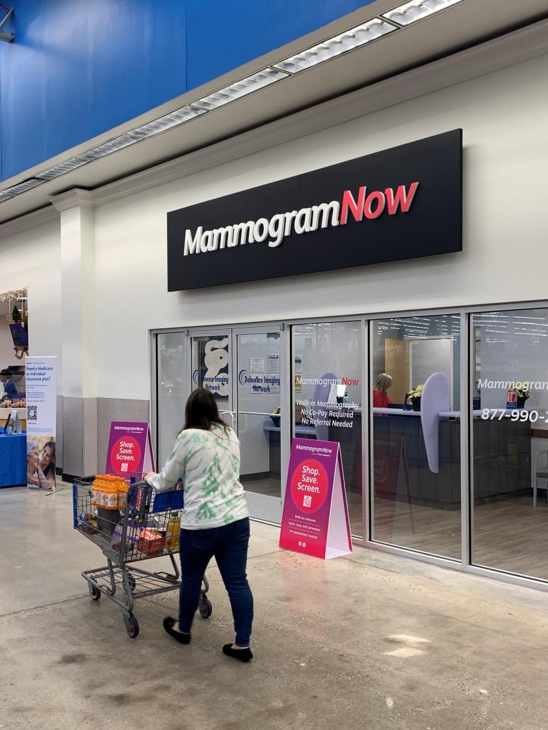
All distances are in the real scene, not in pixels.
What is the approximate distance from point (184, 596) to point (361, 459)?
109 inches

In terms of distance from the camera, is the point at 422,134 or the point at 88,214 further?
the point at 88,214

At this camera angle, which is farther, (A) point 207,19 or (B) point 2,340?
(B) point 2,340

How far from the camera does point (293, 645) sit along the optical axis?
4.29 metres

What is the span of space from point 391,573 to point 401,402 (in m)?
1.50

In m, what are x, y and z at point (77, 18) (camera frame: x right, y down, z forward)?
(-2.21, -3.89, 7.98)

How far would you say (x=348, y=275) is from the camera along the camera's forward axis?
6.64 metres

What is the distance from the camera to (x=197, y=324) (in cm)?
844

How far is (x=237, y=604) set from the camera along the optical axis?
4.08 meters

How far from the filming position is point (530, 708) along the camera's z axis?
348cm

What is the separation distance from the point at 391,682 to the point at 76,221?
8166mm

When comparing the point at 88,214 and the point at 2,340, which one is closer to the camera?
the point at 88,214

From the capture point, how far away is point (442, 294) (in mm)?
5854

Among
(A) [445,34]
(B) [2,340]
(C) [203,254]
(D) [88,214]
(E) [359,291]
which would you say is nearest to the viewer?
(A) [445,34]

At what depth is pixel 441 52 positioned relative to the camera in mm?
5768

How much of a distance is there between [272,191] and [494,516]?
3901 millimetres

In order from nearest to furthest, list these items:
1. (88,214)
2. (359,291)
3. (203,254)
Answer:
(359,291) → (203,254) → (88,214)

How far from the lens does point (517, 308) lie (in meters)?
5.40

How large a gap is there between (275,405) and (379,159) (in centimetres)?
278

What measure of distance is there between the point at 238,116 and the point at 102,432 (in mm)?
5050

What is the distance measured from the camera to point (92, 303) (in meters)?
10.2

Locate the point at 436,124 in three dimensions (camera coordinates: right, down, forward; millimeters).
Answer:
(1367, -2022, 5925)

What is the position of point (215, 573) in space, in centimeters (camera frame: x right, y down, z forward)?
(-50, 177, 593)
